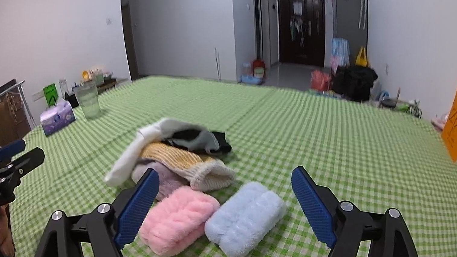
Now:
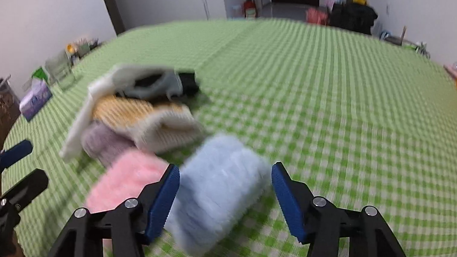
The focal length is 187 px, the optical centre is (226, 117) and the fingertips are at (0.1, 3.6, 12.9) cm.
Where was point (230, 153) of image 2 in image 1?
[260, 193]
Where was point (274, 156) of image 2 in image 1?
[286, 199]
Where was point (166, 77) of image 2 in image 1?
[203, 133]
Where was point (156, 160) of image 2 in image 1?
[207, 195]
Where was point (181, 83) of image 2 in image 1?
[217, 141]
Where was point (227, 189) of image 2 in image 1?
[261, 214]
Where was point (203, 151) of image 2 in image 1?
[241, 190]
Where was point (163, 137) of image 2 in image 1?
[206, 180]
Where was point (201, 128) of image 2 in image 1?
[234, 177]
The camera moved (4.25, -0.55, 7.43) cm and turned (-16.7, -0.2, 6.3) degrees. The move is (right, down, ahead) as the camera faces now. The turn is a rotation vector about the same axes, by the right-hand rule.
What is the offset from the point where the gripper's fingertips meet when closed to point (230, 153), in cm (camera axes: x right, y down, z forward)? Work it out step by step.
In image 1: (260, 193)
Lens distortion: too large to triangulate
Depth ~ 13.5 cm
Right of the camera = (x - centre x) * depth / focal length = (230 - 226) * 13.5 / 187 = 0.3 cm
Down from the camera = (y - centre y) * depth / focal length = (153 - 117) * 13.5 / 187 = 2.6 cm
From the fingertips = (right, down, depth) - fingertips = (0.3, 2.6, 13.5) - (0.1, 3.6, 12.9) = (0.2, -1.0, 0.6) cm
Is that point where the fingertips would close? maybe
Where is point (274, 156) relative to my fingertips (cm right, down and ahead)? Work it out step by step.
In image 1: (286, 199)
Lens distortion: too large to triangulate
Depth ~ 16.2 cm
Right of the camera ~ 4.4 cm
Down from the camera ~ 3.5 cm
From the fingertips = (right, down, depth) - fingertips = (4.4, 3.5, 16.2) - (0.1, 3.6, 12.9) = (4.3, -0.1, 3.3) cm
Is that point where the fingertips would close? no
